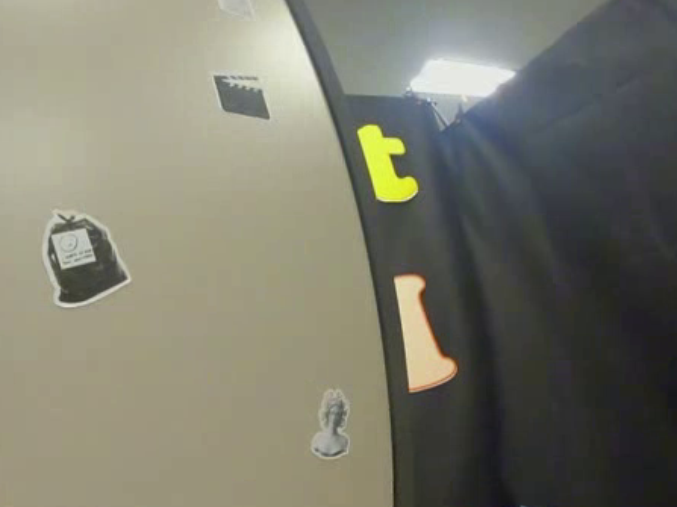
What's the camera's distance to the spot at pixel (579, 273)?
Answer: approximately 1022 mm
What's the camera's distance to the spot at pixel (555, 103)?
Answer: approximately 1047 mm
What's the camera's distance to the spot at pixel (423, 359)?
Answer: approximately 1153 mm
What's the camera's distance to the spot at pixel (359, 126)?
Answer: approximately 1415 mm
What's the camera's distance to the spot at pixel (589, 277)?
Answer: approximately 991 mm
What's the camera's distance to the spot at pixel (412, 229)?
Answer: approximately 1318 mm
